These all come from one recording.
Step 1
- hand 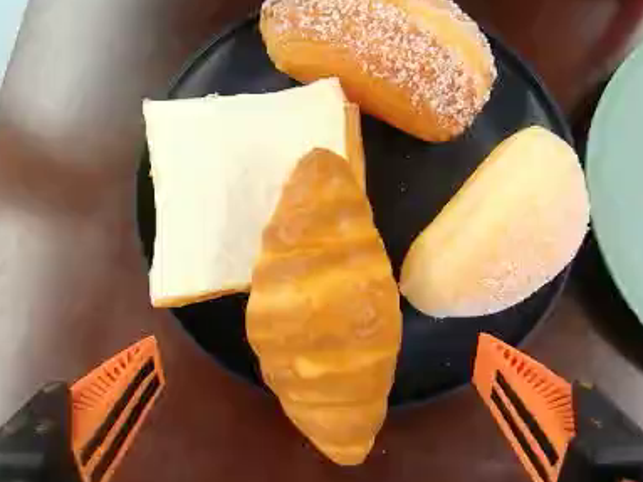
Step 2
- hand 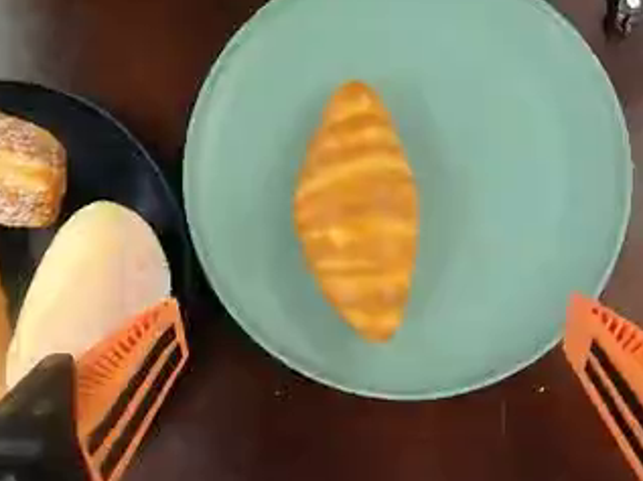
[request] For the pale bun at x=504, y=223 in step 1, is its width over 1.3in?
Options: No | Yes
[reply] Yes
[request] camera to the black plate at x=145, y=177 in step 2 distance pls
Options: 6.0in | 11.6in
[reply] 11.6in
